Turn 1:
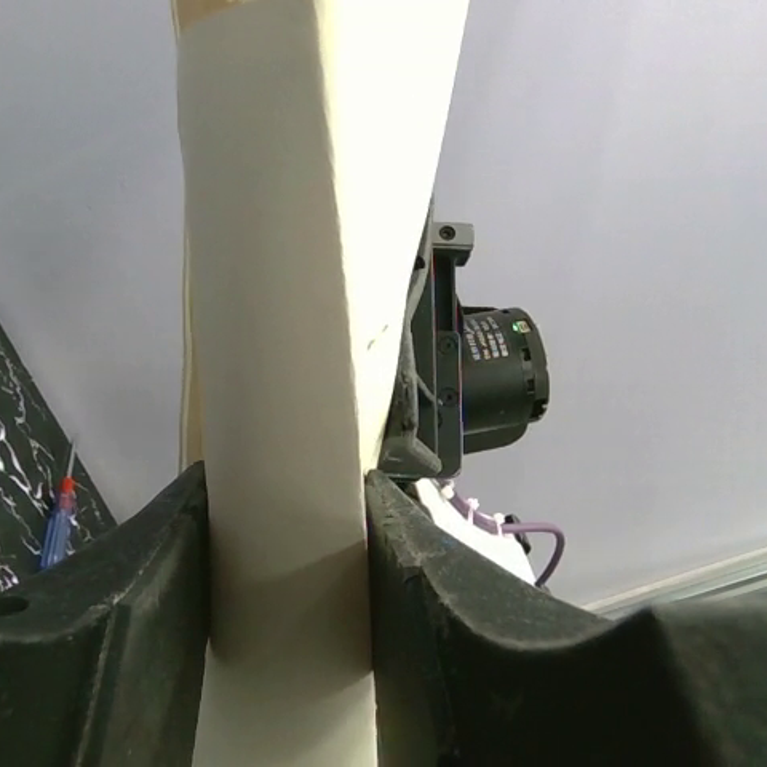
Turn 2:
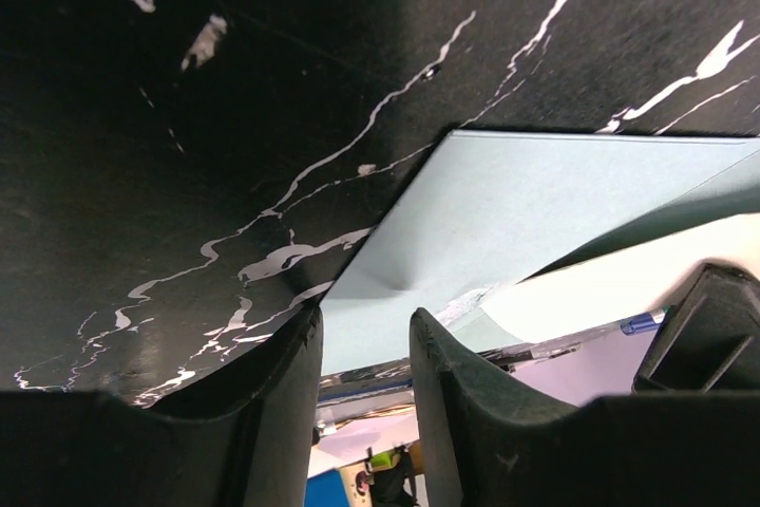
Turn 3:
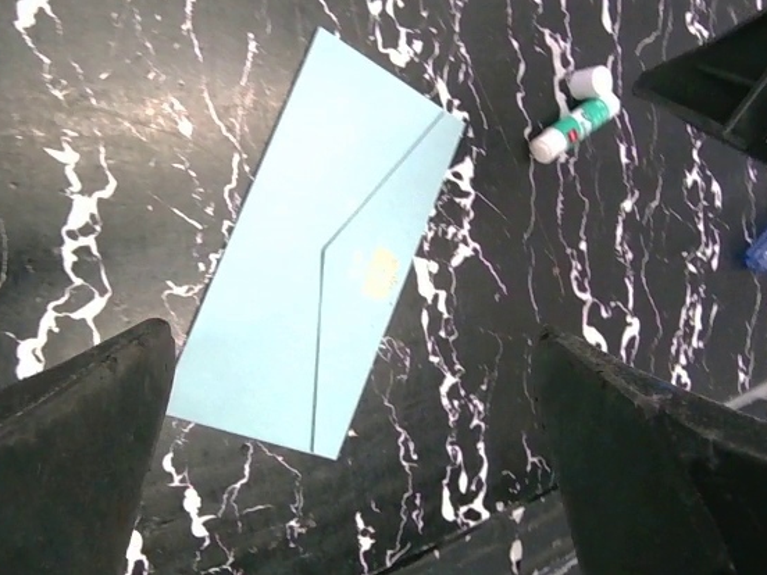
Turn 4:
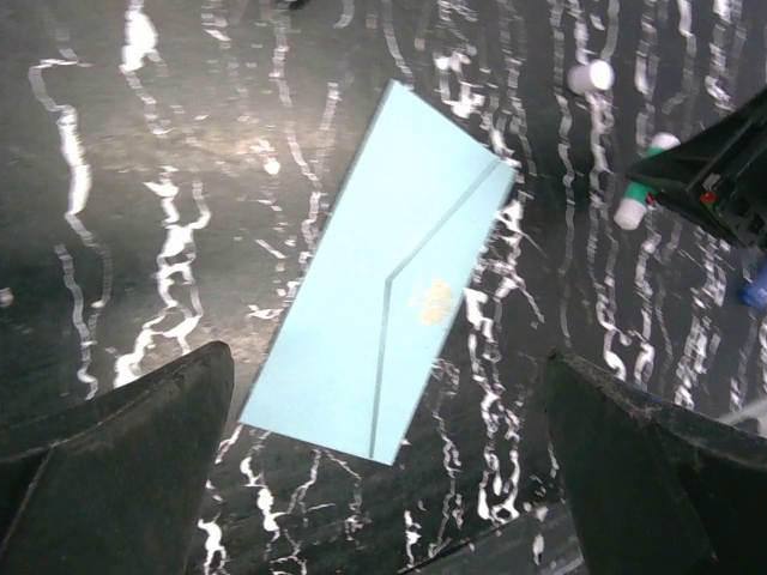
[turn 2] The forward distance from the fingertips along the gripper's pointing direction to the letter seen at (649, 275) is 0.026 metres.
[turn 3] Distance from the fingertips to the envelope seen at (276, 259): 0.182 metres.
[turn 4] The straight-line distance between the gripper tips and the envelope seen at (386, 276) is 0.178 metres.
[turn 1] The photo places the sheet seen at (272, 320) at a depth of 0.108 metres.
